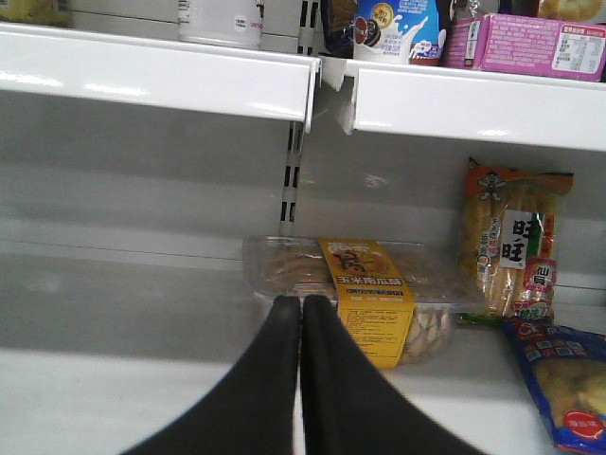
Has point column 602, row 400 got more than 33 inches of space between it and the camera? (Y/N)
N
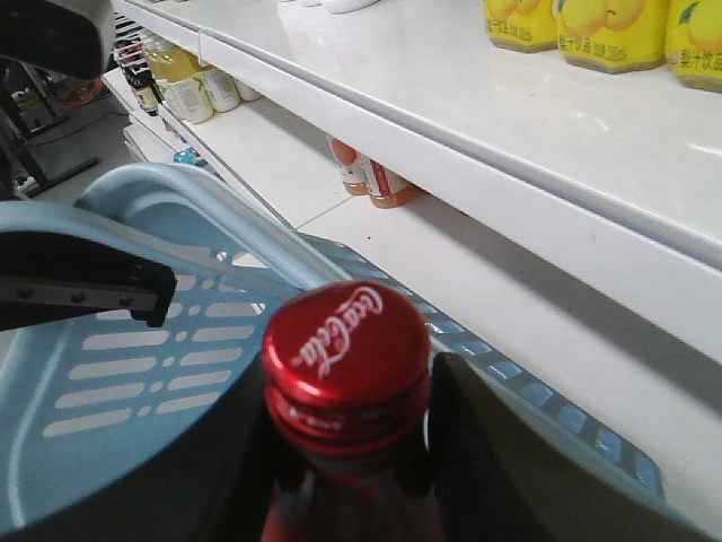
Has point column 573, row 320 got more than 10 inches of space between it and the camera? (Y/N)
Y
